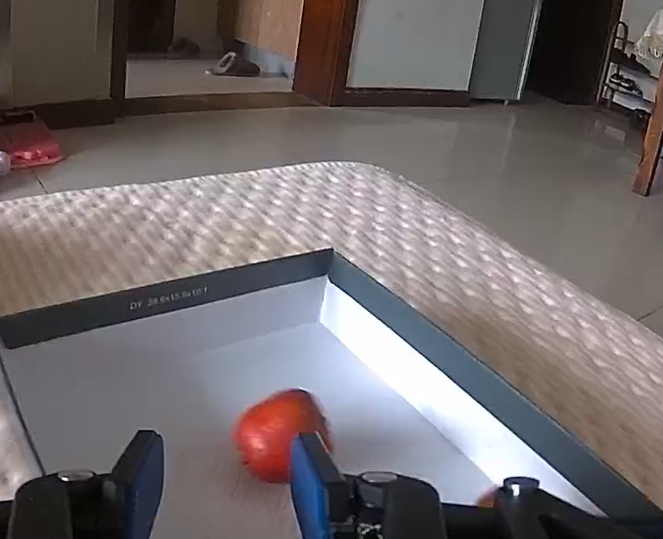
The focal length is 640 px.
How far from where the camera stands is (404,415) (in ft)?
0.930

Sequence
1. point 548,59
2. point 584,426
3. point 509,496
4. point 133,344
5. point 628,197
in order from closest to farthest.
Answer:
point 509,496
point 133,344
point 584,426
point 628,197
point 548,59

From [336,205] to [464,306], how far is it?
146 mm

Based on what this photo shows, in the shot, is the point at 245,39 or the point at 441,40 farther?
the point at 245,39

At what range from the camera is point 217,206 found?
0.453 m

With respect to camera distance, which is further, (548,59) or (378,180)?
(548,59)

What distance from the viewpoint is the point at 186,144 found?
6.825 feet

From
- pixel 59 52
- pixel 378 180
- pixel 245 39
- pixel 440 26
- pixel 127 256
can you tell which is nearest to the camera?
pixel 127 256

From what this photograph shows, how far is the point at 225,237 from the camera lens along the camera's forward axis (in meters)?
0.413

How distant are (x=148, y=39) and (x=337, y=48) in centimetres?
121.8

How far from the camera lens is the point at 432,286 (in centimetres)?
40.2

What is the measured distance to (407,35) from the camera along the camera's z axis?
278.5 centimetres

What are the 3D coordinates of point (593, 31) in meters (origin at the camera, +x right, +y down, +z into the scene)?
(1.772, -1.552, 3.805)

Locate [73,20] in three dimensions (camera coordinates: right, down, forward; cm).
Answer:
(-79.6, -81.1, 183.4)

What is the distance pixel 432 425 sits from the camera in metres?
0.282

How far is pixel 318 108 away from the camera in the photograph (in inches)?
107.44

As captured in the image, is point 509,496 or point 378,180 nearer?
point 509,496

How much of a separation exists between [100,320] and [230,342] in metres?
0.064

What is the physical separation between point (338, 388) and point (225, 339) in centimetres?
5.7

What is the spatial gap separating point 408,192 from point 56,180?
4.442 feet

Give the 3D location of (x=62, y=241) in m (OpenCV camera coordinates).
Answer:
(-0.164, -0.018, 0.371)

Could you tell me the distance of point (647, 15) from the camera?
12.121ft

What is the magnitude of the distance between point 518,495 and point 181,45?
11.663ft
